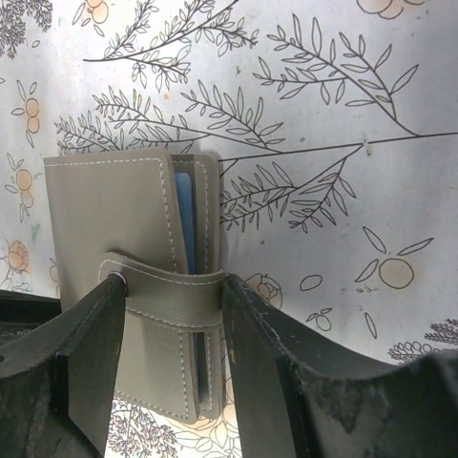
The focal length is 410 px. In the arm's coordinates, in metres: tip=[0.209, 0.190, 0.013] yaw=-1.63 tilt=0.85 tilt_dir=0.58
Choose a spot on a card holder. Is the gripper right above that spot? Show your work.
Card holder: pixel (116, 228)
Going straight down, the gripper lands at: (173, 284)
Error right in the image ≈ -0.023 m
Error up in the image ≈ 0.019 m
Image right, in the arm's axes = (cos(yaw), sin(yaw)) = (cos(-1.63), sin(-1.63)) = (-0.059, -0.998)
Image up, in the arm's axes = (-sin(yaw), cos(yaw)) = (0.998, -0.059)
Move = error right · image right + error up · image up = -0.023 · (-0.059, -0.998) + 0.019 · (0.998, -0.059) = (0.020, 0.022) m
Goal = tip + move = (0.209, 0.190) + (0.020, 0.022) = (0.229, 0.212) m
Distance to move = √(0.020² + 0.022²) = 0.030 m
Lined up (within 0.02 m)? 0.030 ≥ 0.02, so no
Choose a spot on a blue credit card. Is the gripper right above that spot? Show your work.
Blue credit card: pixel (184, 183)
Going straight down, the gripper lands at: (173, 284)
Error right in the image ≈ 0.004 m
Error up in the image ≈ 0.036 m
Image right, in the arm's axes = (cos(yaw), sin(yaw)) = (cos(-1.63), sin(-1.63)) = (-0.059, -0.998)
Image up, in the arm's axes = (-sin(yaw), cos(yaw)) = (0.998, -0.059)
Move = error right · image right + error up · image up = 0.004 · (-0.059, -0.998) + 0.036 · (0.998, -0.059) = (0.036, -0.006) m
Goal = tip + move = (0.209, 0.190) + (0.036, -0.006) = (0.245, 0.184) m
Distance to move = √(0.036² + (-0.006)²) = 0.036 m
Lined up (within 0.02 m)? 0.036 ≥ 0.02, so no
